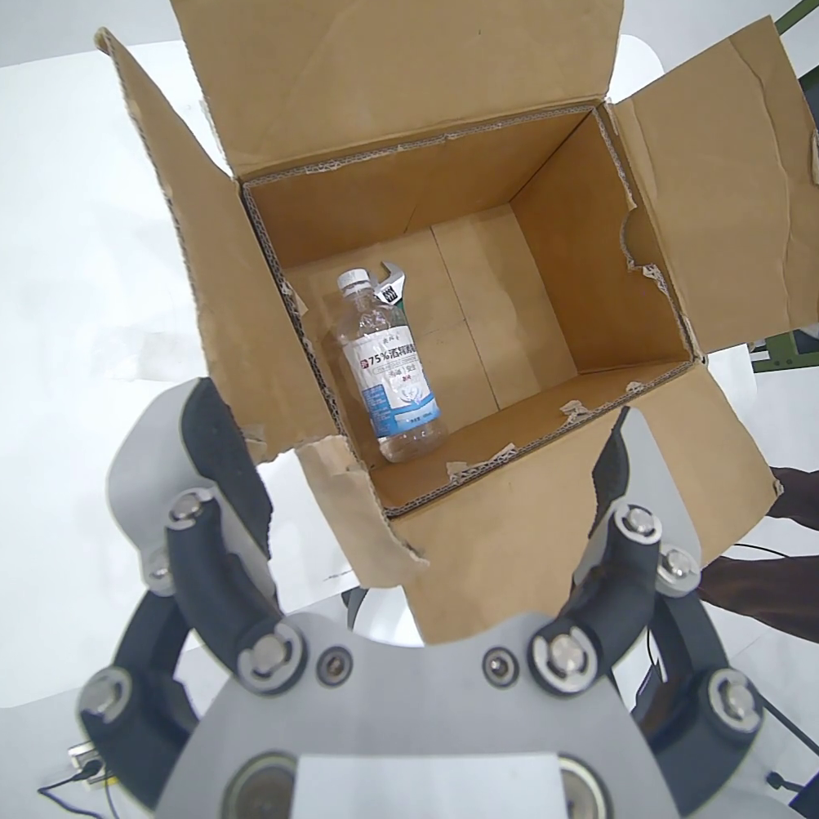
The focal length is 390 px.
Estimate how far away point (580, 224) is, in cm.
38.0
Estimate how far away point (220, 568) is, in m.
0.07
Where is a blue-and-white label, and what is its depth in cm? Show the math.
Pixel: (387, 368)
Endpoints: (374, 333), (410, 429)
Span in pixels = sqrt((410 - 374)^2 + (429 - 333)^2) = 103 px
Real span: about 9.1 cm
Distance from the camera = focal length * real span / span in pixels = 390 * 9.1 / 103 = 34.5 cm
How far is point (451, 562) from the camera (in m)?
0.24
